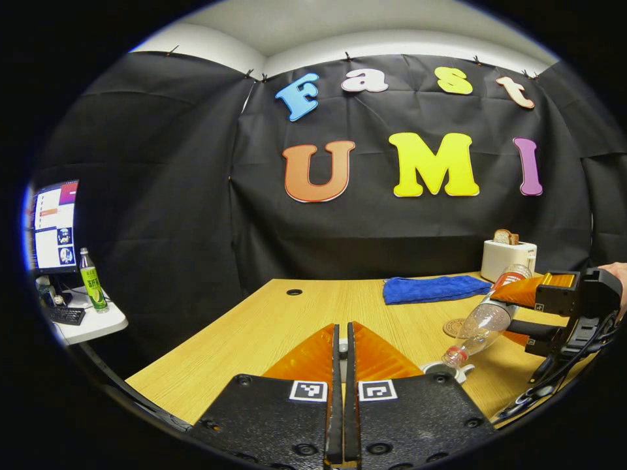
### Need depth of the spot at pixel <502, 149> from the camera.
0.521 metres.

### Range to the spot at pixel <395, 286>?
0.587 metres.

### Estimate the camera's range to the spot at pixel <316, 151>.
0.807 metres.

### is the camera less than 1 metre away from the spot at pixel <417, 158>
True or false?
True.

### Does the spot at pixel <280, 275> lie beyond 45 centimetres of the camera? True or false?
True.

